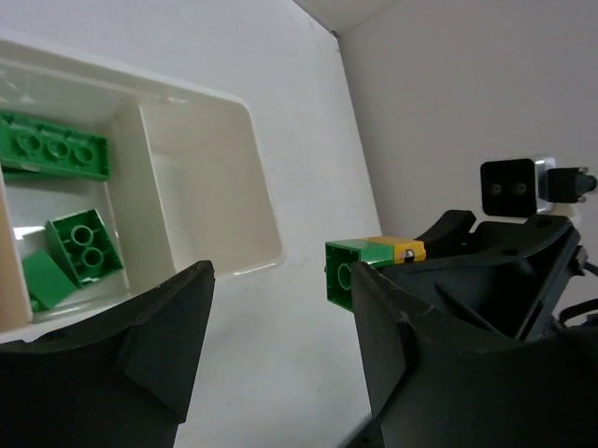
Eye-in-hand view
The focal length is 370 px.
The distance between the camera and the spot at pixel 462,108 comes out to 26.6 inches.
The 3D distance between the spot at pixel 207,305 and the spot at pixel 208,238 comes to 7.9 inches.
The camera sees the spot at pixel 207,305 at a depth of 5.5 inches.
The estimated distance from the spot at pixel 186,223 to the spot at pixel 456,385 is 12.3 inches.
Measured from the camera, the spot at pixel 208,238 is 13.2 inches away.
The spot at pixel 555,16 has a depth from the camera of 23.4 inches.
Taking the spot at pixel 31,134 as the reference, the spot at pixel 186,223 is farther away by 4.5 inches.
